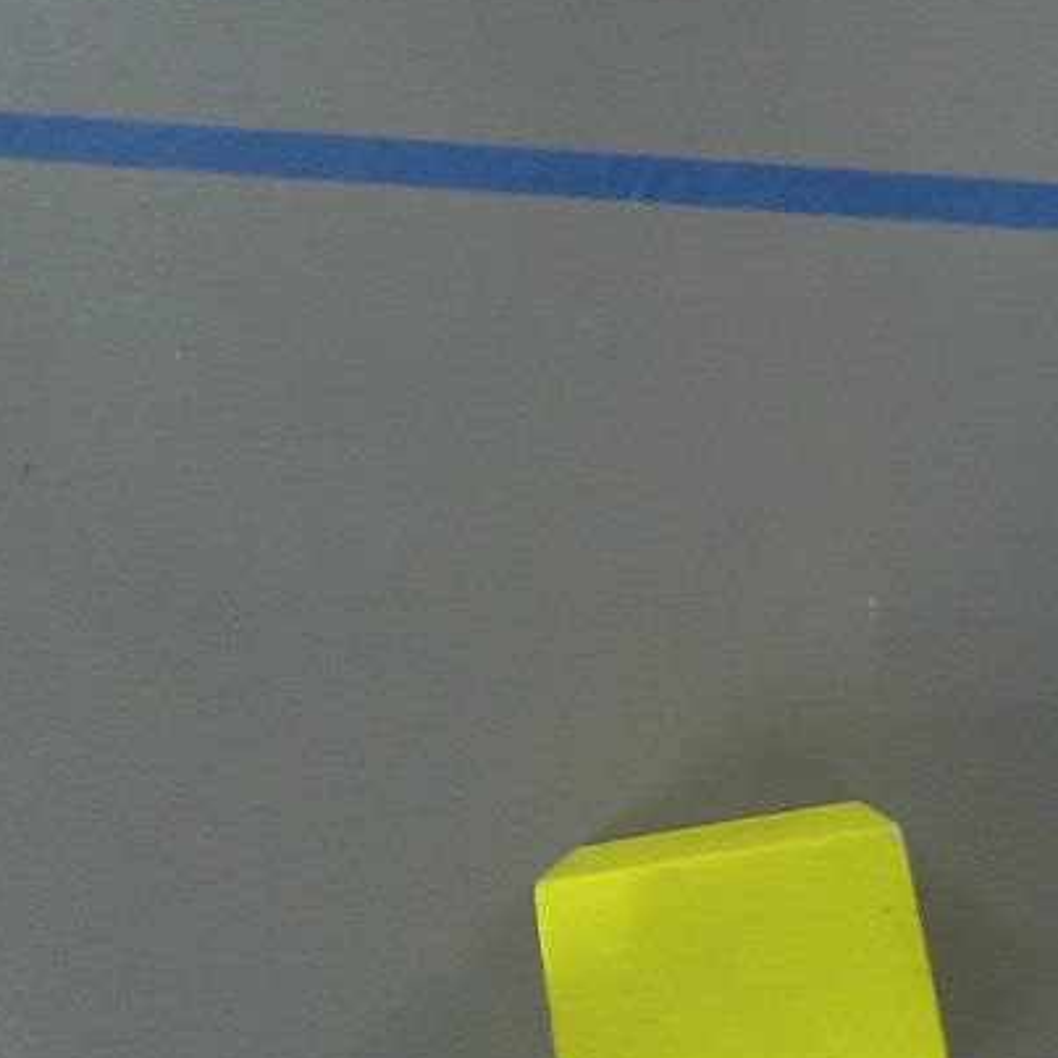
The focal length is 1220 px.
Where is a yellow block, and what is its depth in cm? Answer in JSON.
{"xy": [739, 951], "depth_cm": 16.2}
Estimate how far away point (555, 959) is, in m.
0.162
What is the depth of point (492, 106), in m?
0.245
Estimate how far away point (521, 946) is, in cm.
21.2
